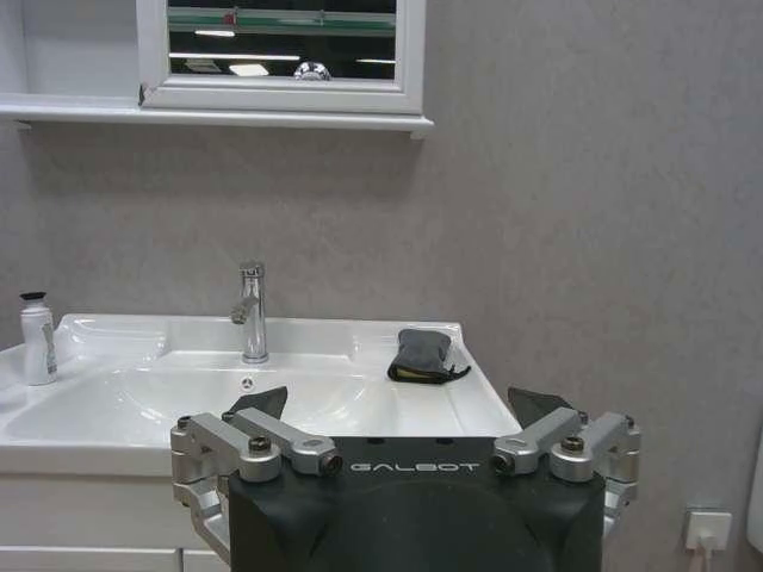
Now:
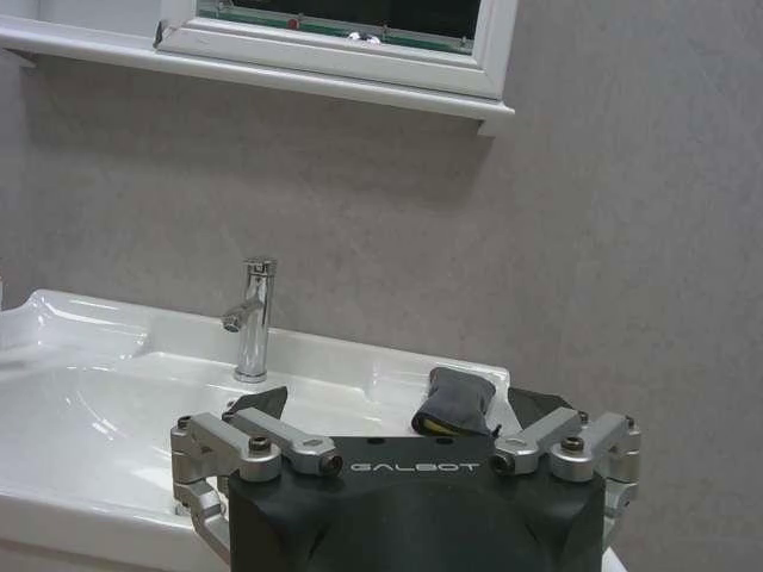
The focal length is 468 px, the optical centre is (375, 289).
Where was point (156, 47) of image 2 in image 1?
[140, 105]
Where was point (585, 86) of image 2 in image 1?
[490, 89]
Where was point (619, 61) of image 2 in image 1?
[513, 66]
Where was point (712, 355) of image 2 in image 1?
[615, 289]
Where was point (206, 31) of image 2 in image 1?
[180, 88]
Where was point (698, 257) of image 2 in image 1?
[594, 214]
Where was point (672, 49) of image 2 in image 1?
[553, 52]
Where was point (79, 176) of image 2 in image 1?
[84, 215]
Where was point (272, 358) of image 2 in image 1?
[271, 341]
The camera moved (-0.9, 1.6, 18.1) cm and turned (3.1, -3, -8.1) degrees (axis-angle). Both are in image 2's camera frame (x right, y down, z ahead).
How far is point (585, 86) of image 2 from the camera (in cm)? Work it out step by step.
Match in image 1: (490, 89)
Lens distortion: small
With the camera's turn undone = (490, 89) rotated by (-3.1, 3, 8.1) degrees = (539, 135)
Disparity in y = 135 − 86 = 49 px
Pixels from centre = 135 − 289 = -154 px
Depth = (focal length × move down − pixels from centre × move ahead) / disparity = (468 × 1.6 − (-154) × 18.1) / 49 = (748.8 − (-2787.4)) / 49 = 3536.2 / 49 = 72.2 cm
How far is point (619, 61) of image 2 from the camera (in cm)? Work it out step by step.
Match in image 1: (513, 66)
Lens distortion: small
With the camera's turn undone = (513, 66) rotated by (-3.1, 3, 8.1) degrees = (565, 116)
Disparity in y = 116 − 61 = 55 px
Pixels from centre = 116 − 289 = -173 px
Depth = (focal length × move down − pixels from centre × move ahead) / disparity = (468 × 1.6 − (-173) × 18.1) / 55 = (748.8 − (-3131.3)) / 55 = 3880.1 / 55 = 70.5 cm
